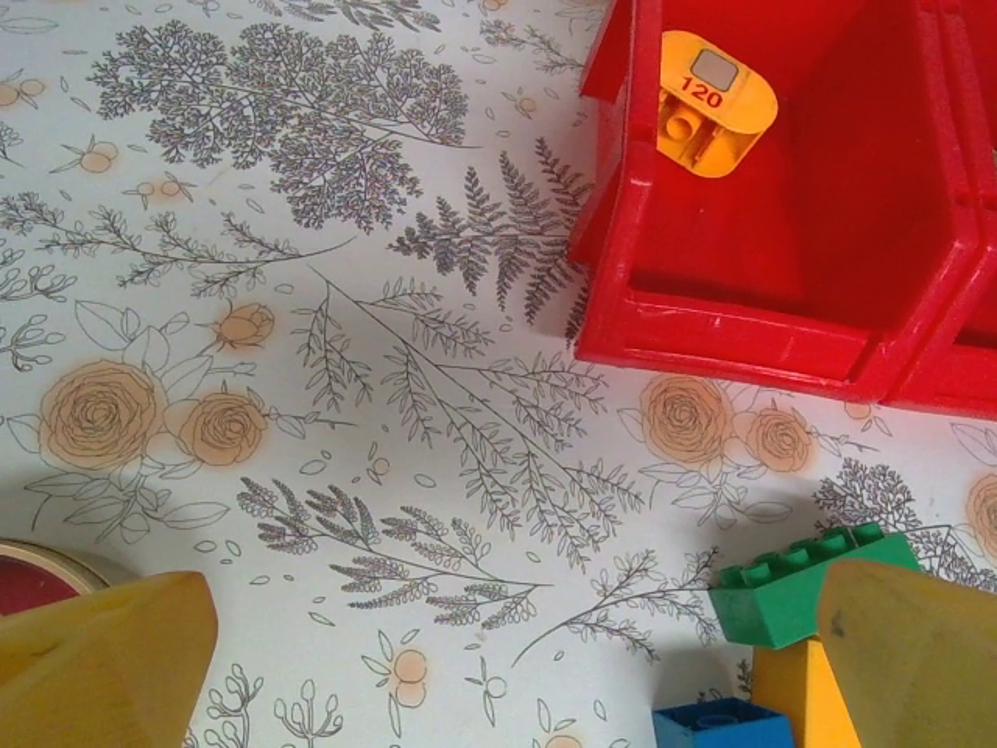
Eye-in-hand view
Q1. To put the green lego at (767, 599) dead centre, is aiming the camera a bit more to the left the correct fix?
A1. no

Q2. Moving the green lego at (767, 599) which way, right or left, would make it less off-centre in the picture?
A2. left

Q3. With x growing to the right, is centre_x minus the orange-yellow lego at (718, 105)'s x greater than zero?
A3. no

